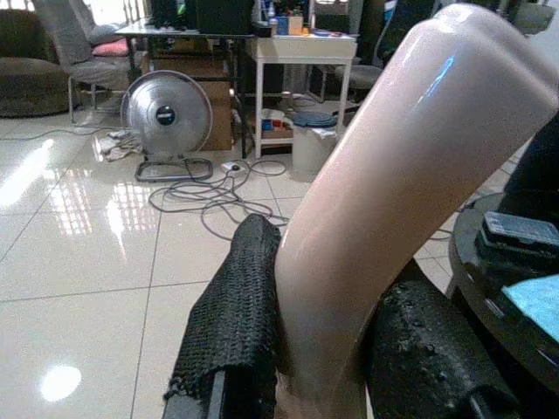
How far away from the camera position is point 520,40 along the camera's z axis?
0.06 metres

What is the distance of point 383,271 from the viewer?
2.45 inches

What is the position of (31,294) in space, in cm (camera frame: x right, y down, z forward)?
(-75.7, 27.4, 108.0)

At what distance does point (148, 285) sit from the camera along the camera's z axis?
1134 millimetres

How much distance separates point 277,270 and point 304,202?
0.59 inches

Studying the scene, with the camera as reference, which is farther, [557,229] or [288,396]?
[557,229]

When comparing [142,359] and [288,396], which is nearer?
[288,396]

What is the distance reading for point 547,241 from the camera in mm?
759

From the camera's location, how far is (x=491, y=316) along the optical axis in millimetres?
641

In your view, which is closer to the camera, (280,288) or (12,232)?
(280,288)

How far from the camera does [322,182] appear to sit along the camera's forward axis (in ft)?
0.23

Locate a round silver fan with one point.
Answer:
(166, 114)

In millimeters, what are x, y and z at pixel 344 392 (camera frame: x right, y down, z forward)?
(14, 40, 75)

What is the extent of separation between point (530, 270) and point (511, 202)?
257mm

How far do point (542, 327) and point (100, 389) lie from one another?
93.7cm

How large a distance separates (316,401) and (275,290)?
1.11 inches

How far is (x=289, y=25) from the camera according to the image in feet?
5.67

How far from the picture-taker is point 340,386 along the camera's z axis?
0.240 ft
